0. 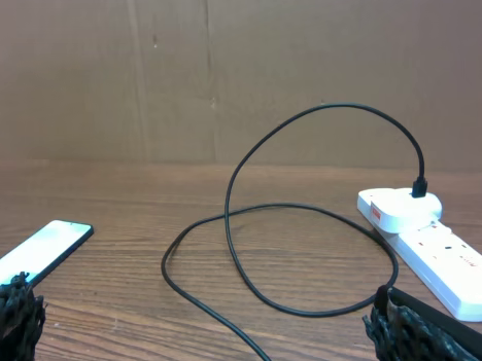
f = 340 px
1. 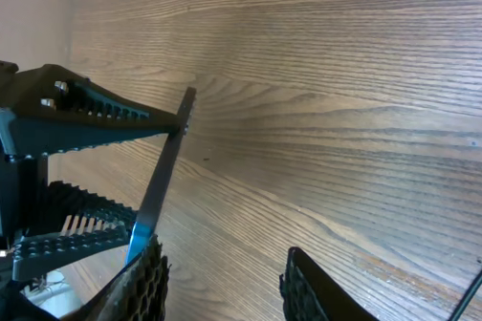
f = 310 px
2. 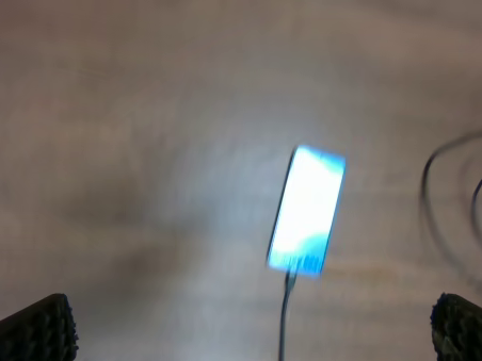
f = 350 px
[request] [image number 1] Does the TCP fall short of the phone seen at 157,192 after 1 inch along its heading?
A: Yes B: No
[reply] A
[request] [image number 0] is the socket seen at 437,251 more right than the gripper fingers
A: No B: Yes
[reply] B
